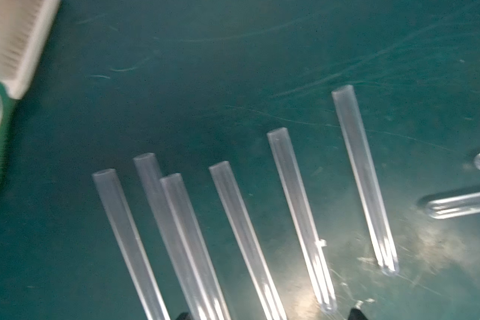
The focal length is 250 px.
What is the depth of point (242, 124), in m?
0.212
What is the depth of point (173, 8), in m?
0.209
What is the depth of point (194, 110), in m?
0.213
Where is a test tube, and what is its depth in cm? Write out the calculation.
Position in the image: (312, 243)
Edge pixels: (277, 129), (333, 312)
Span in pixels = sqrt((333 - 277)**2 + (312 - 129)**2) = 191 px
Actual span ~ 15.5 cm
Distance = focal length * actual span / span in pixels = 250 * 15.5 / 191 = 20.3 cm
